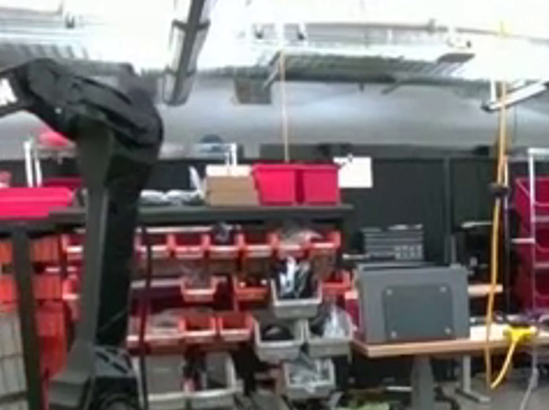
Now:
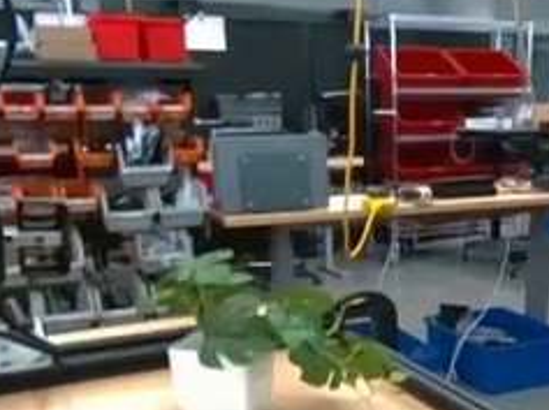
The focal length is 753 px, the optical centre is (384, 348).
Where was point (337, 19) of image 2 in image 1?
[477, 155]
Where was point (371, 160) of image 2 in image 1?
[510, 287]
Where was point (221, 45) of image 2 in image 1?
[368, 182]
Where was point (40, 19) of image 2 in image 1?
[211, 171]
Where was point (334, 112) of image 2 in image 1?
[473, 241]
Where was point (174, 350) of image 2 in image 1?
out of view
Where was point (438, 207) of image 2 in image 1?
out of view
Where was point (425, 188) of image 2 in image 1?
out of view
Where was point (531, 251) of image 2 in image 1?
out of view
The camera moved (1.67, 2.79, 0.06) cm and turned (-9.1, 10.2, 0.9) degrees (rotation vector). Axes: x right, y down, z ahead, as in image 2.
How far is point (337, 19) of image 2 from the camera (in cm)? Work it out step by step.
Match in image 1: (477, 155)
Lens distortion: small
Without the rotation = (477, 155) rotated by (9.1, -10.2, -0.9) degrees = (339, 22)
Parallax in y = 22 - 19 = 3 px, too small to triangulate
Depth by eye ~ 473.0 cm
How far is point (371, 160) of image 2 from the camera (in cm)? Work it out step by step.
Match in image 1: (510, 287)
Lens distortion: small
Without the rotation = (510, 287) rotated by (9.1, -10.2, -0.9) degrees = (374, 164)
Parallax in y = 164 - 160 = 4 px, too small to triangulate
Depth by eye ~ 426.3 cm
